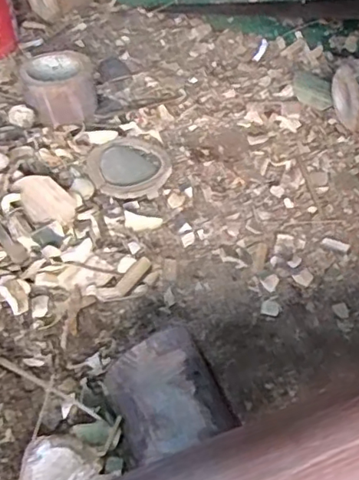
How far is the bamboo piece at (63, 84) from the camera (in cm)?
60.0
